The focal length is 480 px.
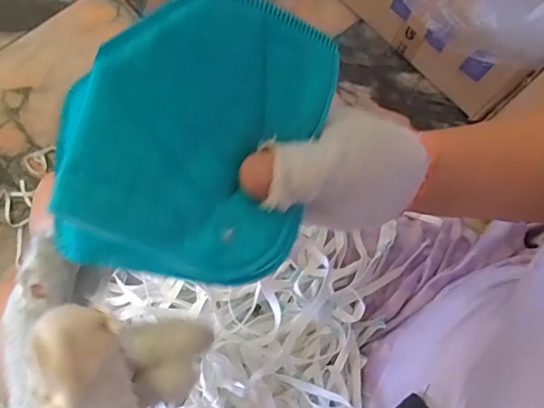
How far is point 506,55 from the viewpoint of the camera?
0.79 metres

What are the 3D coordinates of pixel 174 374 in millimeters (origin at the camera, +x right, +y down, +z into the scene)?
(-45, 78, 211)

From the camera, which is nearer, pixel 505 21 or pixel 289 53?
pixel 289 53

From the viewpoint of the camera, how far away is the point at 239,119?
8.07 inches

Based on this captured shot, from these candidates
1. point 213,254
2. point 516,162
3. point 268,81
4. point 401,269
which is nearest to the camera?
point 213,254

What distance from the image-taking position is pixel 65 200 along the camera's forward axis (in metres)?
0.15

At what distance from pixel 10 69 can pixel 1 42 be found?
7.7 centimetres

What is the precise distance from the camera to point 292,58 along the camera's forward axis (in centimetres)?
21.9

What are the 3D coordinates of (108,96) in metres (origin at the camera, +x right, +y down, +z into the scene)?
(-0.055, -0.036, 0.160)

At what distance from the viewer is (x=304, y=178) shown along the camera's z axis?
208 millimetres

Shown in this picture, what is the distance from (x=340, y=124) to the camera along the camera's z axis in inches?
9.77

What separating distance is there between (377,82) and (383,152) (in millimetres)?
792

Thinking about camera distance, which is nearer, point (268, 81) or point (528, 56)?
point (268, 81)

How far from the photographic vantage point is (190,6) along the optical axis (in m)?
0.19

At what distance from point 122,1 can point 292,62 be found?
0.92 m

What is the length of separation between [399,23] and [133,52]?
2.946 feet

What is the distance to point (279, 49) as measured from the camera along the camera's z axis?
0.706 feet

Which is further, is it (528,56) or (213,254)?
(528,56)

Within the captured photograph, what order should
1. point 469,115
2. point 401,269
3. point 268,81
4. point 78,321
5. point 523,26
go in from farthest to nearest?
1. point 469,115
2. point 523,26
3. point 401,269
4. point 268,81
5. point 78,321

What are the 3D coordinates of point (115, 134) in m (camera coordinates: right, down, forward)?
(-0.054, -0.023, 0.162)

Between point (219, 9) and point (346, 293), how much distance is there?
251 millimetres

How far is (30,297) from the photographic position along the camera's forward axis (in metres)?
0.19

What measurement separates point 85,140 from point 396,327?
1.016 ft
